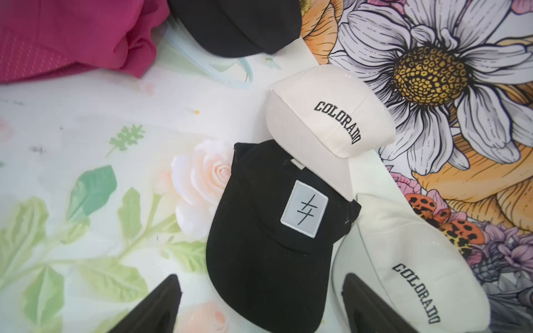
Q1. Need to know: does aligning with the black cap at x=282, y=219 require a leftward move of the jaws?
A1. no

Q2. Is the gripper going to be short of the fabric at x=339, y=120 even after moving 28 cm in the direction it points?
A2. no

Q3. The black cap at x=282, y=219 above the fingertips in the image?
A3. yes

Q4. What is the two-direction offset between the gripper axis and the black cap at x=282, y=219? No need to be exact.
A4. right by 1 in; down by 2 in

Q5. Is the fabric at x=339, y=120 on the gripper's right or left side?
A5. right

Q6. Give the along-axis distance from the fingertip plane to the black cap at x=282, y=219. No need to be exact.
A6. around 4 in

